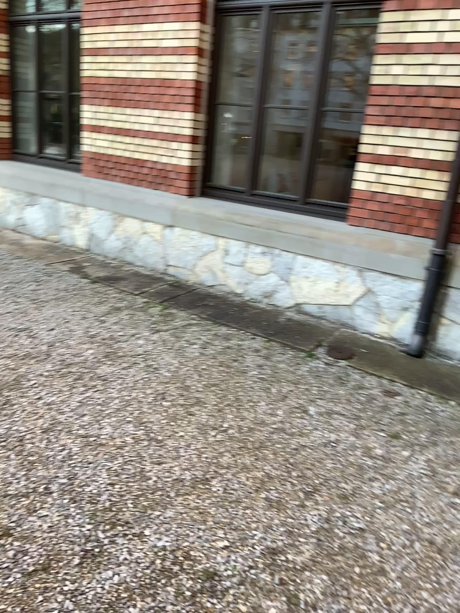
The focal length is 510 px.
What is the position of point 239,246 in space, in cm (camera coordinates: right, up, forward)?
(10, 50, 475)

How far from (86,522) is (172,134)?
390 centimetres

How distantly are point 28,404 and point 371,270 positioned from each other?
2.72 meters

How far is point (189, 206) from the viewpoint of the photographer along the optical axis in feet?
16.4

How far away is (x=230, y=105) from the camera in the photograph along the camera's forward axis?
4.81m

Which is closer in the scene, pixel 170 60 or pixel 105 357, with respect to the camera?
pixel 105 357

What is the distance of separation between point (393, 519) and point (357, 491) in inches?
8.2

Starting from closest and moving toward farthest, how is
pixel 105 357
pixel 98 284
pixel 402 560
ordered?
1. pixel 402 560
2. pixel 105 357
3. pixel 98 284

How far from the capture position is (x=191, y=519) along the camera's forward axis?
6.80ft

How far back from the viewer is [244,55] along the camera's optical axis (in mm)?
4641

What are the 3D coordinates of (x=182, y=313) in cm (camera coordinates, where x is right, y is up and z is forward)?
(-40, -12, 431)

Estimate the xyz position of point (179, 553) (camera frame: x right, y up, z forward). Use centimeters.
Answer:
(-19, -95, 190)

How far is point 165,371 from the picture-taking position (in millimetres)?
3314

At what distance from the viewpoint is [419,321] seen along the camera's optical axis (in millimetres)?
3865

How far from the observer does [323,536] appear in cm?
205

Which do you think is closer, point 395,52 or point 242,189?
point 395,52

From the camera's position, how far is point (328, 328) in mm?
4176

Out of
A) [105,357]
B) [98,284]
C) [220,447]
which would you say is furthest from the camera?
[98,284]

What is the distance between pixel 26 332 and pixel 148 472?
1803 millimetres

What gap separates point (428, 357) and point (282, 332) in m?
1.11

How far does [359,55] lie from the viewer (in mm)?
4141

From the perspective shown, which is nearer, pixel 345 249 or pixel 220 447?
pixel 220 447

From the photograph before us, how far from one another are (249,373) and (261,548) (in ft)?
4.94
